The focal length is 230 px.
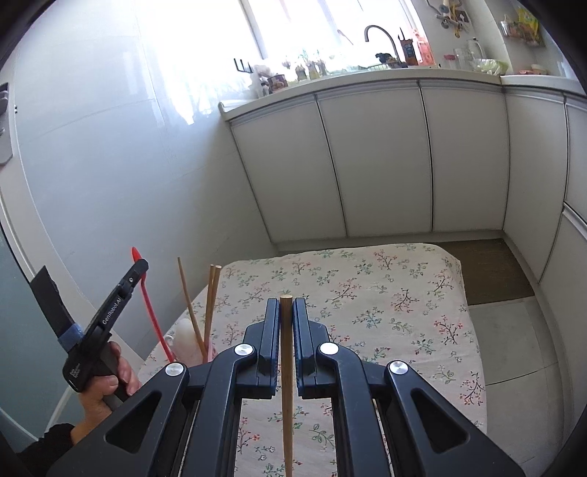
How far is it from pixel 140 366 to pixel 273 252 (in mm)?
917

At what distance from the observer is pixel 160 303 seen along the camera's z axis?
571 millimetres

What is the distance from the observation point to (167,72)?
0.53 meters

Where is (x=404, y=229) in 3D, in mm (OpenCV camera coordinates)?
(523, -81, 903)

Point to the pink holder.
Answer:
[211, 354]

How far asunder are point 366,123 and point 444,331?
739 mm

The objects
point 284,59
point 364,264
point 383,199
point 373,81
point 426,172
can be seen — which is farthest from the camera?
point 284,59

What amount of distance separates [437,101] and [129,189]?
3.446ft

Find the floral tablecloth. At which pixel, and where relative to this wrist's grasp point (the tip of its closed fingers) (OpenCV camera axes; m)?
(385, 312), offset (0.177, 0.079, 0.236)

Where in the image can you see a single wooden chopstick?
[286, 367]

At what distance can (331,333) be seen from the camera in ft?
1.21

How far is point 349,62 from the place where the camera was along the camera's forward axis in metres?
0.99

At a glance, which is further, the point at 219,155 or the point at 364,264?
the point at 219,155

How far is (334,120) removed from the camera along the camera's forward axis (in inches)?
29.35

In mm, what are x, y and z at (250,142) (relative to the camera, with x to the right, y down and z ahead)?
(-160, -467, 908)

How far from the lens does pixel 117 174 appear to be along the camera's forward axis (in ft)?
1.47

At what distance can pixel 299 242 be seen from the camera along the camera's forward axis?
1.15m

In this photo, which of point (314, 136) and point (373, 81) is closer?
point (373, 81)

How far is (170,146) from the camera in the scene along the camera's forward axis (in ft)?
2.00

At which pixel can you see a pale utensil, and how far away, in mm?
(185, 338), 280 mm

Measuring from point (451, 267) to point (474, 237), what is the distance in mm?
672
